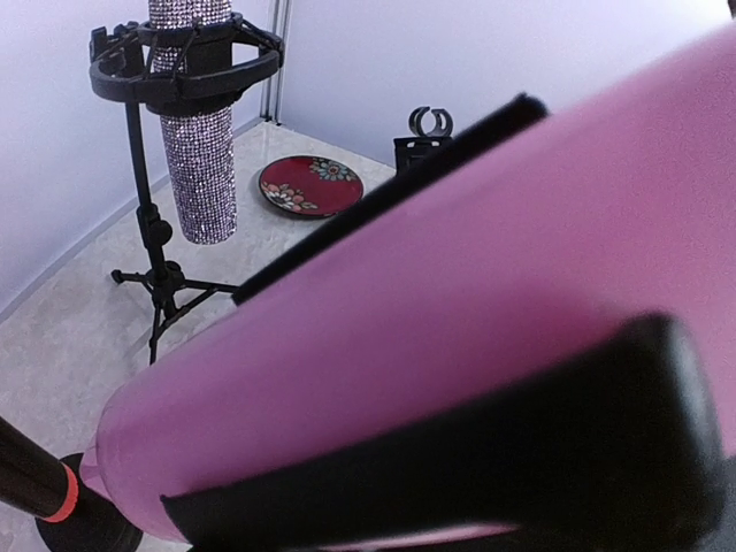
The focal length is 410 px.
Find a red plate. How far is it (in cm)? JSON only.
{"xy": [307, 186], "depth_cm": 61.3}
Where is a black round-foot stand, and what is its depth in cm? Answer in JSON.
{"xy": [96, 528], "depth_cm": 23.6}
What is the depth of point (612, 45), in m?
0.485
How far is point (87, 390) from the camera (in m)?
0.331
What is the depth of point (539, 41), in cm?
53.6
